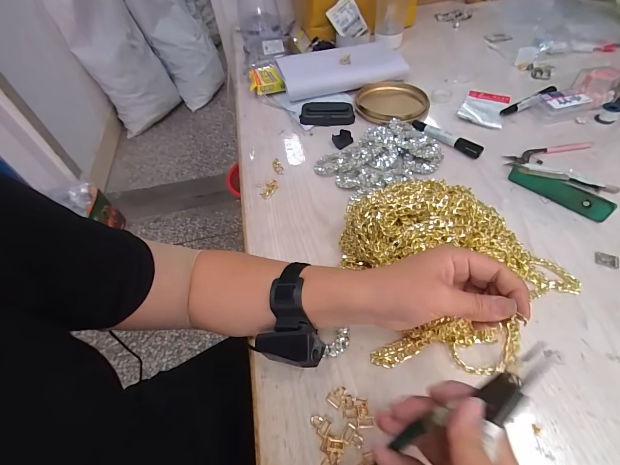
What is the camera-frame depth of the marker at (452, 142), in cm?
56.8
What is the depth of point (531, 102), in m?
0.599
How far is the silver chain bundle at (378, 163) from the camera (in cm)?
54.0
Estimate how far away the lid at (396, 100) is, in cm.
65.1
